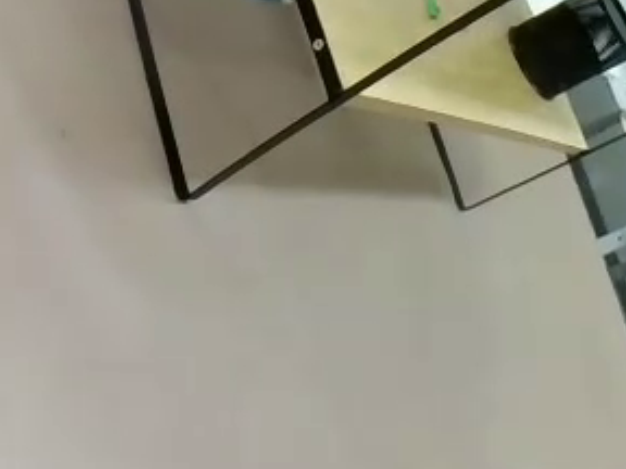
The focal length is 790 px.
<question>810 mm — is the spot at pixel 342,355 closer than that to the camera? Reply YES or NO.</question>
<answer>YES</answer>
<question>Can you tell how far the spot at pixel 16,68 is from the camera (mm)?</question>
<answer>498 mm</answer>
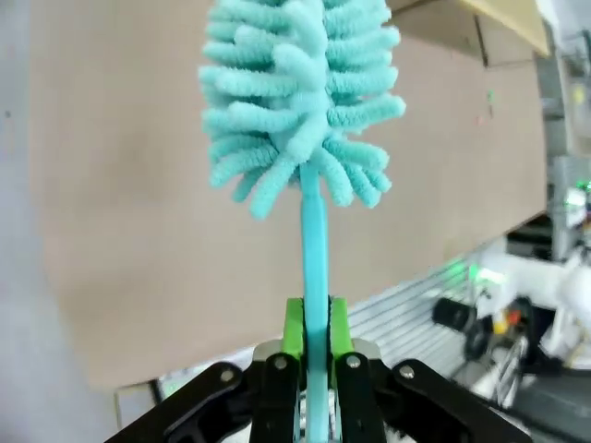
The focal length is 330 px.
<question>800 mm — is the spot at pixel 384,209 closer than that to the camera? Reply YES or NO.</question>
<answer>YES</answer>
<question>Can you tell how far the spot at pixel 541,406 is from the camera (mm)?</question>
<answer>2327 mm</answer>
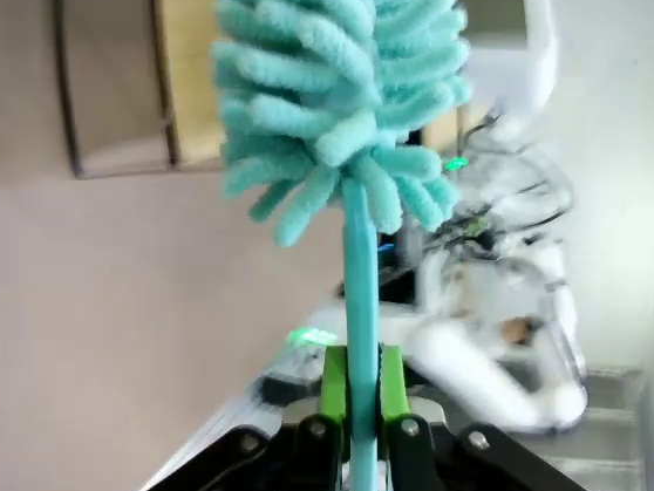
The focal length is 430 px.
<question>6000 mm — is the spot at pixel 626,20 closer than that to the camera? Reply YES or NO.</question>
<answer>YES</answer>
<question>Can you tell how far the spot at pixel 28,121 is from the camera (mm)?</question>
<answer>316 mm</answer>
